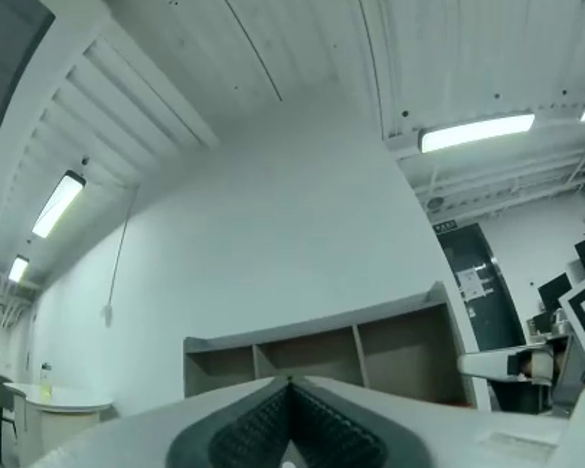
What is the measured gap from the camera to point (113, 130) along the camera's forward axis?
1.394m

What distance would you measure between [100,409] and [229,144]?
1715mm

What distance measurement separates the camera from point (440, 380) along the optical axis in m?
0.473

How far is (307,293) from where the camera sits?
0.773 m

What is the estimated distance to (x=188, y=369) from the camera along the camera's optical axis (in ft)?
2.124

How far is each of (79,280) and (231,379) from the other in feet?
7.024

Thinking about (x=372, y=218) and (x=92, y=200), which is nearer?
(x=372, y=218)

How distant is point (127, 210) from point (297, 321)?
1918 mm

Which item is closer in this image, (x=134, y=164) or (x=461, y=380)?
(x=461, y=380)

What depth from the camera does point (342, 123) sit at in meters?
1.183

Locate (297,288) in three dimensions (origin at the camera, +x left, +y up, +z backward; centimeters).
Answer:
(-2.0, -20.4, -79.5)

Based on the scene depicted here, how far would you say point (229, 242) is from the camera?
40.77 inches

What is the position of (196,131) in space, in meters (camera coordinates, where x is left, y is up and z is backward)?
(0.664, 0.747, -1.438)

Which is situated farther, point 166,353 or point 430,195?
point 430,195

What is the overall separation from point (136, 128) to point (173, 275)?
1293mm

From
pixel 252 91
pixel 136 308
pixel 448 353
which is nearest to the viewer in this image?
pixel 448 353

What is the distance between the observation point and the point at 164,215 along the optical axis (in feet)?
4.593

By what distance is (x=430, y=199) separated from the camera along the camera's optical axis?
2.253 m

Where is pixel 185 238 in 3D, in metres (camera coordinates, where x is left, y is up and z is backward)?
(0.622, -0.011, -1.186)

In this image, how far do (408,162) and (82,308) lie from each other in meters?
3.471

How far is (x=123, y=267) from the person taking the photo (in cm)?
134.0

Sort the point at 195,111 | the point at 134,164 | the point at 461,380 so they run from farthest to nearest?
the point at 134,164 → the point at 195,111 → the point at 461,380

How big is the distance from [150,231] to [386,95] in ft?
6.840
